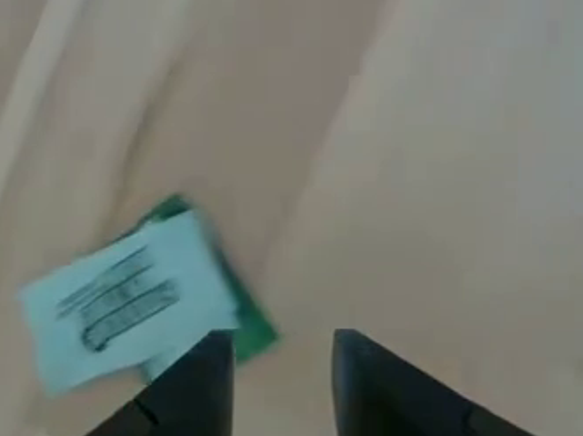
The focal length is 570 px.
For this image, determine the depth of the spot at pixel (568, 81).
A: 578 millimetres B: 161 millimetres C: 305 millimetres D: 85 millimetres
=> B
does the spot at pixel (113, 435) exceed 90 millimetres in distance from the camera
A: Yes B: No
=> B
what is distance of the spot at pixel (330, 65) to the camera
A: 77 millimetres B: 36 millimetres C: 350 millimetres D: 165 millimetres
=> D
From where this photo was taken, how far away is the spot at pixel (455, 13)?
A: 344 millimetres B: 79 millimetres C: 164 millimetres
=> C
